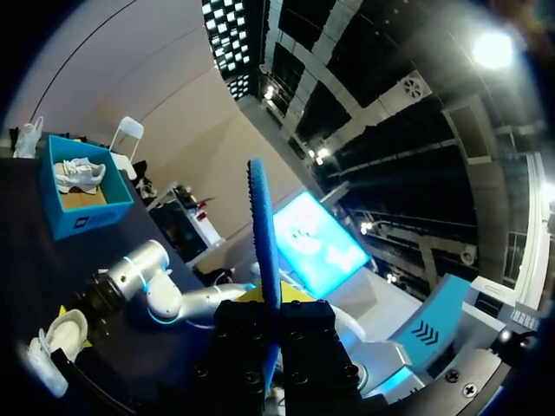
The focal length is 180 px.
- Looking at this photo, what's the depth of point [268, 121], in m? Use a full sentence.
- Point [268, 121] is at a depth of 7.763 meters.
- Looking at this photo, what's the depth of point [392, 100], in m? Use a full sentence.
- Point [392, 100] is at a depth of 3.370 meters.
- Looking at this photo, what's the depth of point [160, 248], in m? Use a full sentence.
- Point [160, 248] is at a depth of 0.426 meters.
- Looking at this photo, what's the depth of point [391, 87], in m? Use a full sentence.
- Point [391, 87] is at a depth of 3.114 meters.
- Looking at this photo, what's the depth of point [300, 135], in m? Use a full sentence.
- Point [300, 135] is at a depth of 7.571 meters.
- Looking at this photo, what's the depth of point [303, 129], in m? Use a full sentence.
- Point [303, 129] is at a depth of 7.124 meters.
